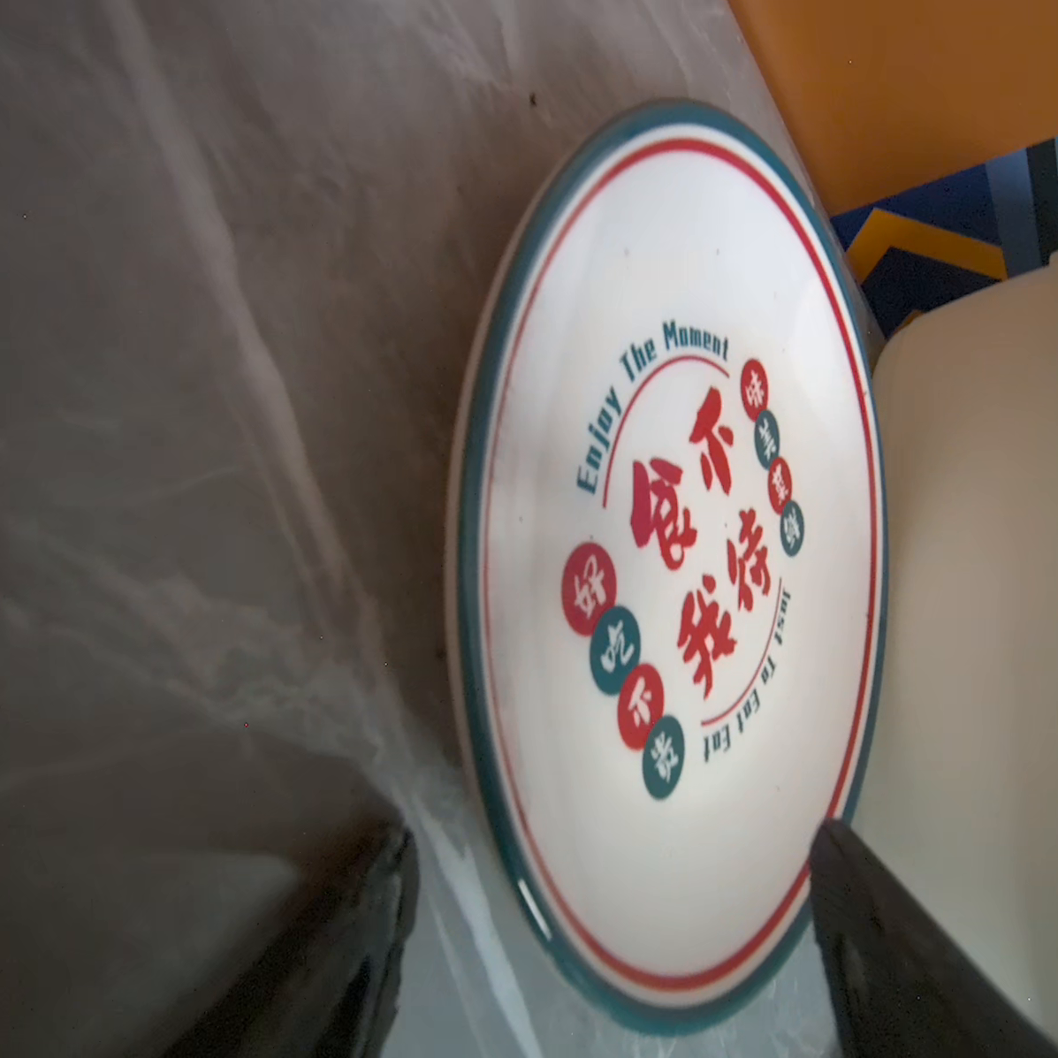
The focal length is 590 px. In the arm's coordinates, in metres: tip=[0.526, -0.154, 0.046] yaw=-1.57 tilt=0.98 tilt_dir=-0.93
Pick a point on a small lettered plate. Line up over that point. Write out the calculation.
Small lettered plate: at (670, 496)
Spot straight below the gripper: (551, 838)
Offset right in the picture ≈ 0.054 m
Offset up in the picture ≈ 0.059 m
Picture right, in the arm's axes = (cos(yaw), sin(yaw)) = (cos(-1.57), sin(-1.57)) = (0.001, -1.000)
Picture up, in the arm's axes = (-sin(yaw), cos(yaw)) = (1.000, 0.001)
Move = offset right × picture right + offset up × picture up = 0.054 × (0.001, -1.000) + 0.059 × (1.000, 0.001) = (0.059, -0.054) m
Goal = tip + move = (0.526, -0.154) + (0.059, -0.054) = (0.585, -0.208) m
Distance to move = √(0.059² + (-0.054)²) = 0.080 m
Lined up already (within 0.02 m)? 0.080 ≥ 0.02, so no
